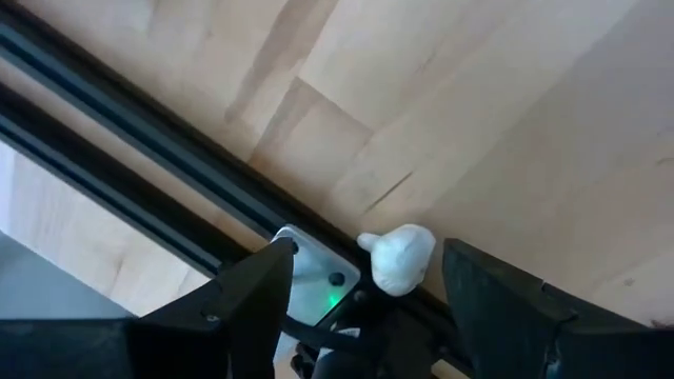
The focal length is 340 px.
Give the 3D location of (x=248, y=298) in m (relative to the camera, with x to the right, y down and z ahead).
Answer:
(-0.018, 0.021, 0.066)

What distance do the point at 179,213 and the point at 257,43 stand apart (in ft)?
0.380

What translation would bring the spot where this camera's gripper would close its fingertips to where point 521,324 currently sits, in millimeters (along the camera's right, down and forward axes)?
(26, 7, -42)

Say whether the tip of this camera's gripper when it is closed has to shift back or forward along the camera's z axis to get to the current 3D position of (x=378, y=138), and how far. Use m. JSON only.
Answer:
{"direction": "forward", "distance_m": 0.056}

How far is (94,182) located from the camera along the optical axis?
20.5cm

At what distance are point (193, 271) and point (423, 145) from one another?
187 mm

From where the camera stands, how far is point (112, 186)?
0.204 metres

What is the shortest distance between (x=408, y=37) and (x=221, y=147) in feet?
0.366

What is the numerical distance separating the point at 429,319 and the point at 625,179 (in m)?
0.114

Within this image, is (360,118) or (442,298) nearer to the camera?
(360,118)

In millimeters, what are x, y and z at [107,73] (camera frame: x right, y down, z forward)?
(-125, -64, 181)

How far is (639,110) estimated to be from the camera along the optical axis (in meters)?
0.135

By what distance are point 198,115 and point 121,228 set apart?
0.412ft

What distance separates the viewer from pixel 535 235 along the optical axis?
0.171m

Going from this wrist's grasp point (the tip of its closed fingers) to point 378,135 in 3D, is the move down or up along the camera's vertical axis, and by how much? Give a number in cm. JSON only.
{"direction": "up", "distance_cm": 4.7}

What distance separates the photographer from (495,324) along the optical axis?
76 mm

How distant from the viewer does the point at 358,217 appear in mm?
189

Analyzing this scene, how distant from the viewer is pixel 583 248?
0.169 meters

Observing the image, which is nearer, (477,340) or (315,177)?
(477,340)

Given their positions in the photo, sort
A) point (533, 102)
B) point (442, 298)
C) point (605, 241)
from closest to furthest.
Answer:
point (533, 102)
point (605, 241)
point (442, 298)

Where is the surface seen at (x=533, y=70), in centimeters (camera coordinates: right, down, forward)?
(7.8, -5.0, 13.7)

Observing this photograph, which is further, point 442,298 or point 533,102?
point 442,298

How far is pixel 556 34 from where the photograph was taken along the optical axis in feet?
0.424

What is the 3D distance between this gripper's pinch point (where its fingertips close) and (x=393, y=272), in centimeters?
6.2

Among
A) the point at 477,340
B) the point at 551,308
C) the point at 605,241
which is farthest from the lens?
the point at 605,241

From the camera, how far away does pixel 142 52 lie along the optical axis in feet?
0.569

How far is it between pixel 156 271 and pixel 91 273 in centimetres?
7.3
